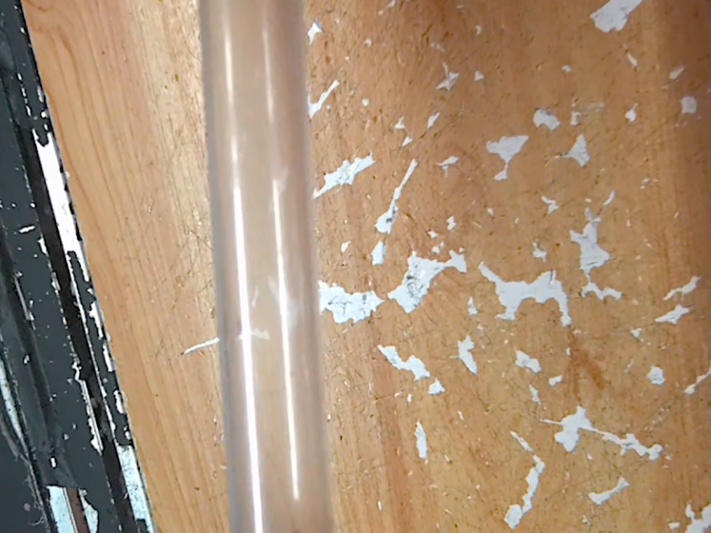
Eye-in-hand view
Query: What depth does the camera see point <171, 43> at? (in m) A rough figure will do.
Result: Approx. 0.26m
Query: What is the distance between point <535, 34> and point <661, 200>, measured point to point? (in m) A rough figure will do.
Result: Approx. 0.07m
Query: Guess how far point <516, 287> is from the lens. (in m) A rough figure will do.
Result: Approx. 0.25m
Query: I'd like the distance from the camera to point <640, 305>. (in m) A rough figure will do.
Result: Approx. 0.24m
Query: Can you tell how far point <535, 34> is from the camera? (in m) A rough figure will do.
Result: Approx. 0.23m
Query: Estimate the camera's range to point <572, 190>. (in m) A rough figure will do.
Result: Approx. 0.24m
